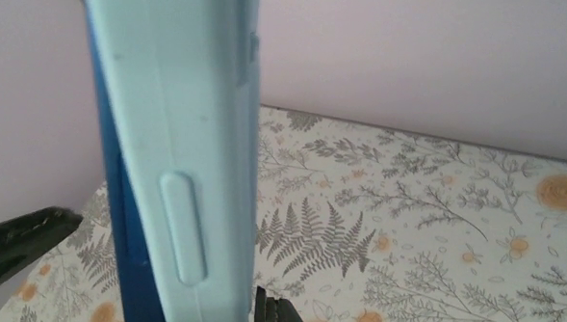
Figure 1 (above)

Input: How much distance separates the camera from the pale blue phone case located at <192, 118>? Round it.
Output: 0.04 metres
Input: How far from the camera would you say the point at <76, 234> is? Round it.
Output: 0.63 metres
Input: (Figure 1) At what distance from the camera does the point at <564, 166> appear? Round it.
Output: 0.42 metres
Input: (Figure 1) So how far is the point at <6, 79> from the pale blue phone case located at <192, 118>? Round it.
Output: 0.69 metres
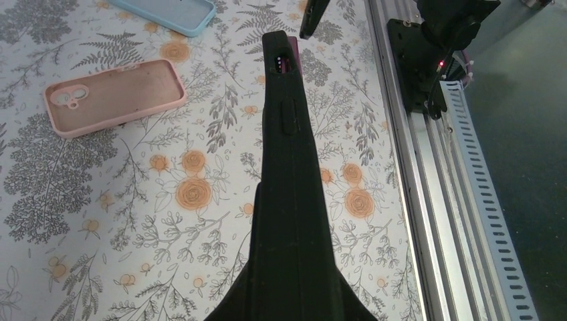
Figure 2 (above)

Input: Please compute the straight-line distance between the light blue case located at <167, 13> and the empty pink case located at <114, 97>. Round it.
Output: 0.17 metres
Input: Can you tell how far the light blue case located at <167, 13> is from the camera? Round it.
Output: 0.44 metres
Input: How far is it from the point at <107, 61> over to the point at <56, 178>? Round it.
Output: 0.17 metres
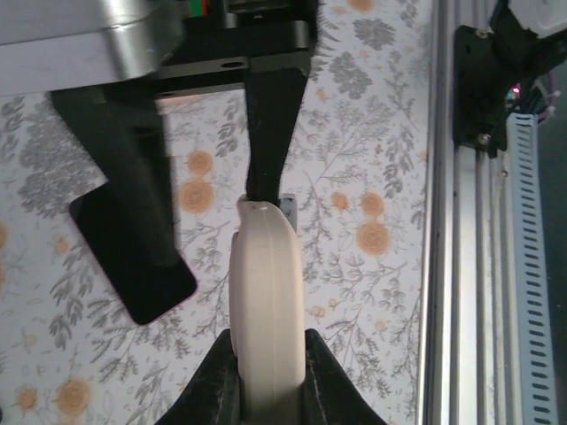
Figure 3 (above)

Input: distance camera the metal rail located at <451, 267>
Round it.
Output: 0.45 metres
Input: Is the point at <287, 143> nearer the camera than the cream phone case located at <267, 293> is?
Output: No
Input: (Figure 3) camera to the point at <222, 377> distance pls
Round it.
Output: 0.07 metres
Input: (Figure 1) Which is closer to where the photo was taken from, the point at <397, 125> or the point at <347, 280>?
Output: The point at <347, 280>
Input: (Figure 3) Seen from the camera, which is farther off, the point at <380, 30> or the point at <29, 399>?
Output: The point at <380, 30>
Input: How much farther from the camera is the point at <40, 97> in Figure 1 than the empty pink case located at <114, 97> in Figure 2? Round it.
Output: 0.27 metres
